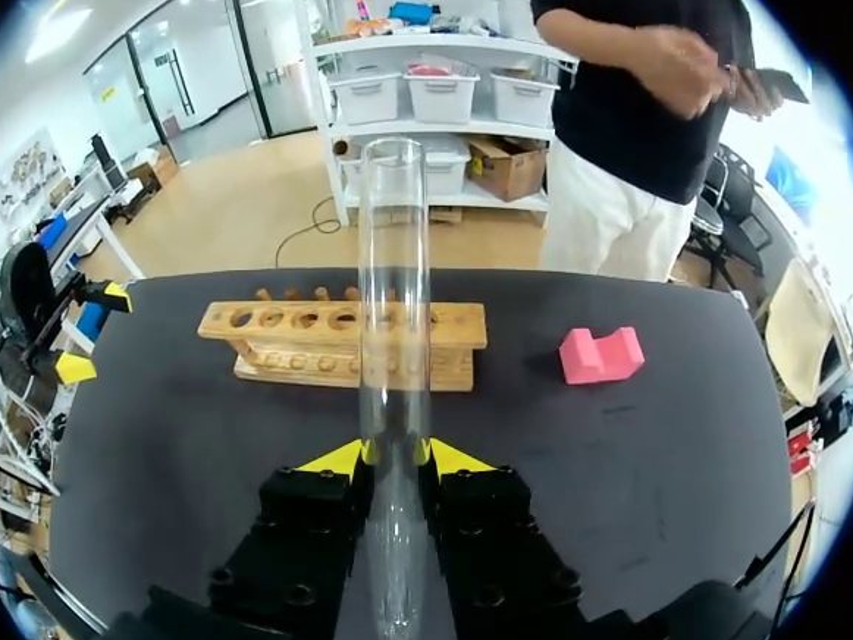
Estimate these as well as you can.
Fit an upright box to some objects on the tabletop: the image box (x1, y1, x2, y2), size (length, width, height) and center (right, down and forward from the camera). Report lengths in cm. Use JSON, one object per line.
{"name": "pink block", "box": [559, 327, 645, 385], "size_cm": [8.3, 4.2, 4.1], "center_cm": [17.6, 3.7, 27.7]}

